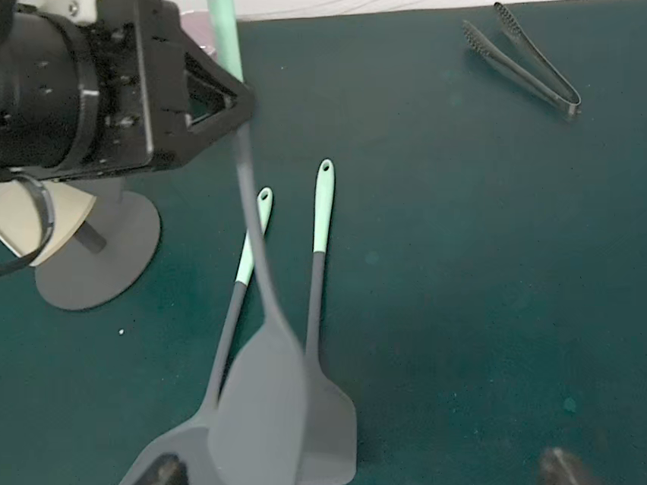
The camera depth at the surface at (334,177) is 574 millimeters.
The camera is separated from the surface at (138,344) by 519 millimeters.
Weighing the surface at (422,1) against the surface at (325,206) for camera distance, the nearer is the surface at (325,206).
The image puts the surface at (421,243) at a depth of 511 millimeters.
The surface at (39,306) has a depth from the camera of 567 millimeters.
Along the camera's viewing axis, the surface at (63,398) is 507 millimeters out.
